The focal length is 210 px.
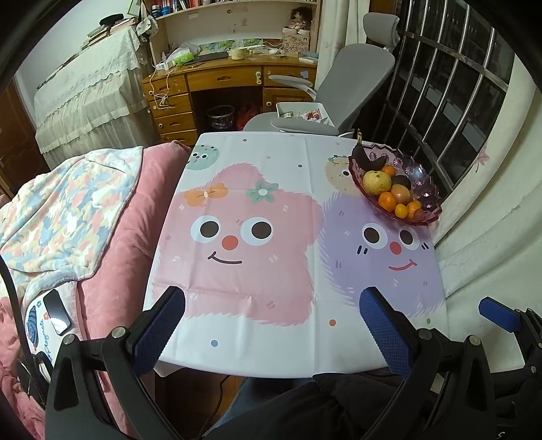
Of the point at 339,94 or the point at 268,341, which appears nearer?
the point at 268,341

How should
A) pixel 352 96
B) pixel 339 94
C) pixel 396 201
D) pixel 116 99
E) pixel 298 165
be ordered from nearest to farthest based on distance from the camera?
pixel 396 201 → pixel 298 165 → pixel 352 96 → pixel 339 94 → pixel 116 99

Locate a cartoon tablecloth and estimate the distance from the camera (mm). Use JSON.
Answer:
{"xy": [257, 217], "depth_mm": 456}

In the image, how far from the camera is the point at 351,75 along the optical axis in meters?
0.64

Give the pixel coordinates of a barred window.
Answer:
(451, 91)

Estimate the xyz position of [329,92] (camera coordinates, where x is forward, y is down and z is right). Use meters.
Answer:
(0.817, -0.661, 0.283)

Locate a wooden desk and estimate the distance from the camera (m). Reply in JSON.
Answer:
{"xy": [220, 85], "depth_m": 1.073}

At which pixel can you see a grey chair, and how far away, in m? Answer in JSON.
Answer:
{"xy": [352, 85], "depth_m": 0.633}

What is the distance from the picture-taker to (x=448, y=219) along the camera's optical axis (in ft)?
1.16

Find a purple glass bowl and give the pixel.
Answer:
[428,190]

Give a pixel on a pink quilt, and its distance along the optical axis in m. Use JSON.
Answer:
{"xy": [125, 248], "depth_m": 0.554}

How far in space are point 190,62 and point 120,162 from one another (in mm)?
890

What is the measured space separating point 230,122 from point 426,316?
5.671ft

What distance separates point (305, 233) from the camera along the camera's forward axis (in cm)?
43.5

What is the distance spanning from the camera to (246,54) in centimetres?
97.0

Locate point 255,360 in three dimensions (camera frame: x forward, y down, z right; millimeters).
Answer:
(308, 224, -26)

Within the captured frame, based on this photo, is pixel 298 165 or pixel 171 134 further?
pixel 171 134

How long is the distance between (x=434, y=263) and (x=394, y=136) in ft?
2.09

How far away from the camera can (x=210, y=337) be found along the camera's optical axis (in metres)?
0.33

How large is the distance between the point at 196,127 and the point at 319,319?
1.52 m

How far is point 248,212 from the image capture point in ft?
1.51

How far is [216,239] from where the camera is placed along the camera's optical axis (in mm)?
427

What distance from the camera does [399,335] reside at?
0.216ft
